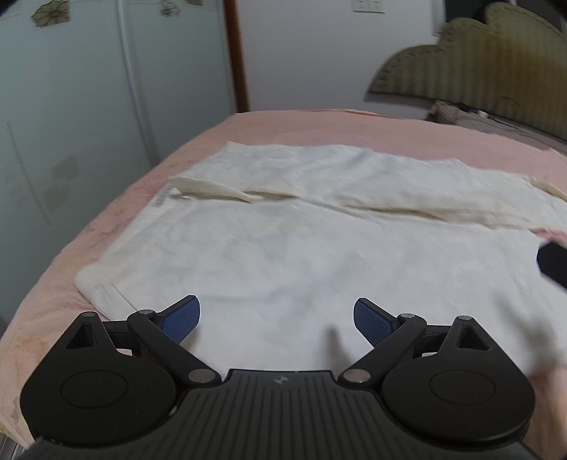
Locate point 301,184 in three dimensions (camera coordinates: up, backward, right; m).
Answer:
(0.061, -0.288, 0.022)

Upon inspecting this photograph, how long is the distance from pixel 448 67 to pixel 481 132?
2.385 feet

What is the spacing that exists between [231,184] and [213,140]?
0.795ft

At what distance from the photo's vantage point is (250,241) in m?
0.235

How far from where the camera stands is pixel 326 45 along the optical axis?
108.1 cm

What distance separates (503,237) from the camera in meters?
0.215

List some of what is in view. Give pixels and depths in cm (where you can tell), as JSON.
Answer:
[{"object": "olive padded headboard", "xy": [496, 71]}, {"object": "pink bed", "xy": [337, 126], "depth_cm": 52.9}]

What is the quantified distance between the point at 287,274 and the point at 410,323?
0.124 meters

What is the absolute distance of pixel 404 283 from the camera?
0.188 meters

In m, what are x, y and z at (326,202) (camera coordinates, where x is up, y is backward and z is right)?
(0.037, -0.263, 0.045)

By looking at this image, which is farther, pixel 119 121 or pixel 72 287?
pixel 119 121

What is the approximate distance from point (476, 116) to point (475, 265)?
1.148m

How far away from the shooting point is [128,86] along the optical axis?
628 millimetres

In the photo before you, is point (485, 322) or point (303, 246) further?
point (303, 246)

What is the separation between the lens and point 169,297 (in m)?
0.187

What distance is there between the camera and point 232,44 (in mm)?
1153

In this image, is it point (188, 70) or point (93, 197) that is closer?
point (93, 197)

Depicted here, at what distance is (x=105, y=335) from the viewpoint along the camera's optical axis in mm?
71
